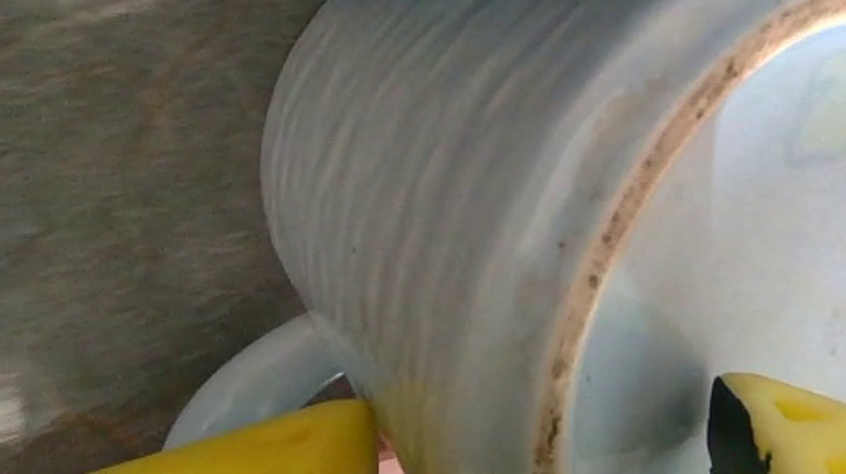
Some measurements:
the handle seen at (256, 383) less than 2 centimetres from the end effector fingertips
Reply YES or NO. NO
